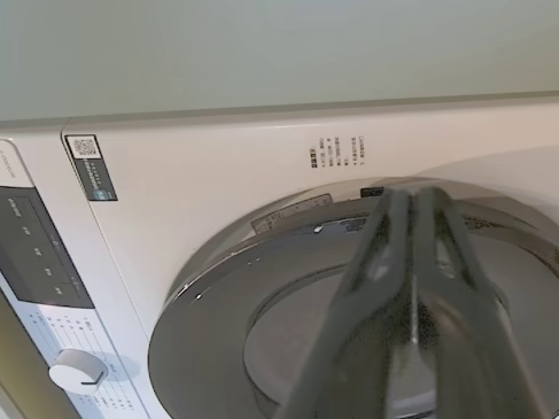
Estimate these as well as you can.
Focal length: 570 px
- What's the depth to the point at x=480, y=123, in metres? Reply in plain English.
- The point at x=480, y=123 lies at roughly 0.429 m from the camera.
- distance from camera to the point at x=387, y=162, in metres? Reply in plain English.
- Seen from the camera, the point at x=387, y=162 lies at a depth of 0.461 m.
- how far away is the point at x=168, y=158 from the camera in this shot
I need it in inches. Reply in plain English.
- The point at x=168, y=158 is at a depth of 18.7 in.
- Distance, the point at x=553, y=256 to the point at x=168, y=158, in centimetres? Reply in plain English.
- The direct distance between the point at x=553, y=256 and the point at x=168, y=158 works out to 33.4 cm.
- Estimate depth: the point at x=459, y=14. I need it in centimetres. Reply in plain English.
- The point at x=459, y=14 lies at roughly 37.4 cm from the camera.
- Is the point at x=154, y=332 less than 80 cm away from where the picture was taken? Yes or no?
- Yes.
